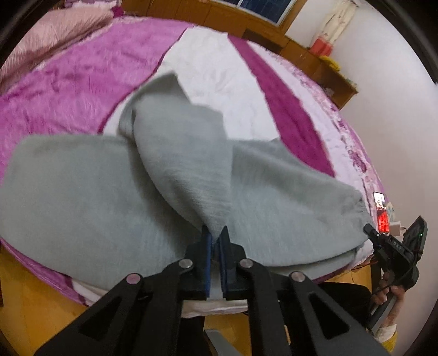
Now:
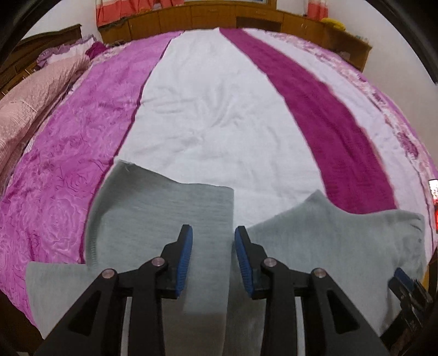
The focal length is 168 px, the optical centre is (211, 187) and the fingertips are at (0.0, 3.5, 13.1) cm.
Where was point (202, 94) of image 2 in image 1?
[209, 73]
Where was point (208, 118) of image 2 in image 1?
[211, 88]
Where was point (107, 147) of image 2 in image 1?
[132, 80]
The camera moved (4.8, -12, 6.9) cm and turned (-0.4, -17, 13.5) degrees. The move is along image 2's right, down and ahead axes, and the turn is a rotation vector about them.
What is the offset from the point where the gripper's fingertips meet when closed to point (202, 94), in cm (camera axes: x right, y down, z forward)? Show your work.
Match in image 1: (209, 73)
Lens distortion: too large to triangulate
Depth ~ 28.2 cm
Right of the camera ~ -1.7 cm
Down from the camera ~ -17.4 cm
From the fingertips = (right, down, depth) - fingertips = (-1.7, -17.4, 28.2) - (0.0, 3.5, 13.1) = (-1.7, -20.9, 15.1) cm
Between the fingers? no
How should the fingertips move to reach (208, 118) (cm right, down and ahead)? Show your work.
Match in image 1: (211, 88)
Lens distortion: too large to triangulate
Depth ~ 24.4 cm
Right of the camera ~ -0.4 cm
Down from the camera ~ -10.5 cm
From the fingertips = (right, down, depth) - fingertips = (-0.4, -10.5, 24.4) - (0.0, 3.5, 13.1) = (-0.4, -14.0, 11.3) cm
Between the fingers? no
